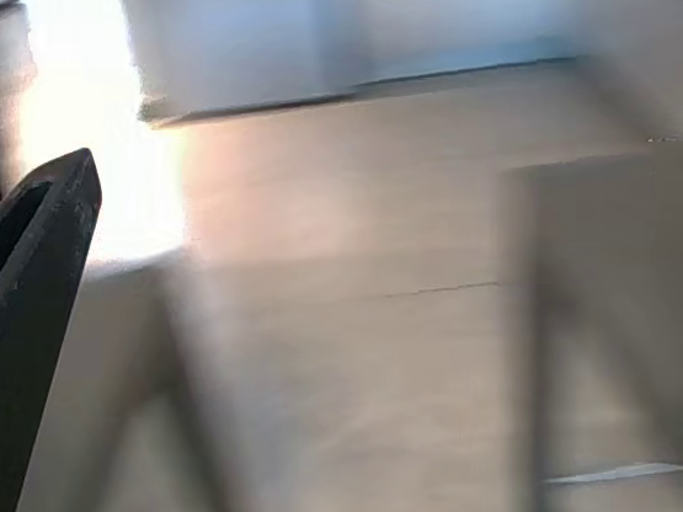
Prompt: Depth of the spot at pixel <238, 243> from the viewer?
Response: 175 cm.

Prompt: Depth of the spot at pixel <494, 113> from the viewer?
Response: 213 cm.

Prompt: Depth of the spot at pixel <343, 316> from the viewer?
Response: 149 cm.

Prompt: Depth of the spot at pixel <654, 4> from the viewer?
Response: 174 cm.

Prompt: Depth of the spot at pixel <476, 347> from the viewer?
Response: 137 cm.

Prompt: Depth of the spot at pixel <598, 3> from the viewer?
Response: 212 cm.

